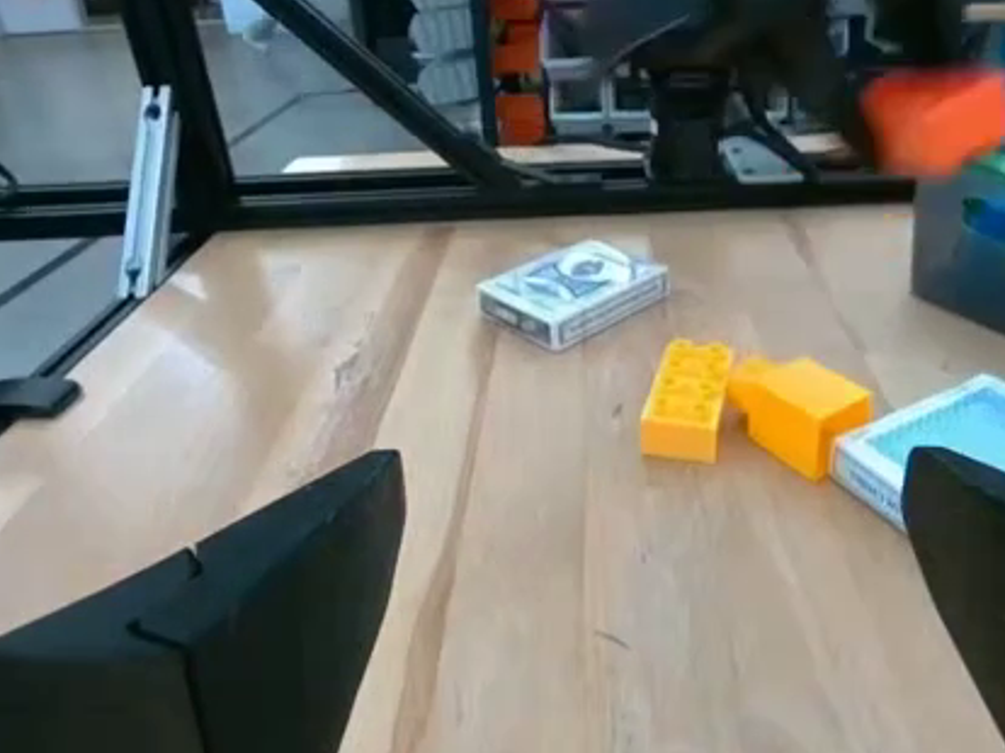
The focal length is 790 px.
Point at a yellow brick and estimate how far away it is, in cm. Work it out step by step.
Position in the image: (683, 411)
Opposite edges: (650, 393), (722, 405)
Size in pixels = sqrt((722 - 650)^2 + (405 - 393)^2) = 73 px
Physical size ≈ 3.1 cm
Distance from the camera = focal length * physical size / size in pixels = 790 * 3.1 / 73 = 33.5 cm
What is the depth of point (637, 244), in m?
0.538
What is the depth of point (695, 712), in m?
0.231
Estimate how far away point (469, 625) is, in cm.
26.2
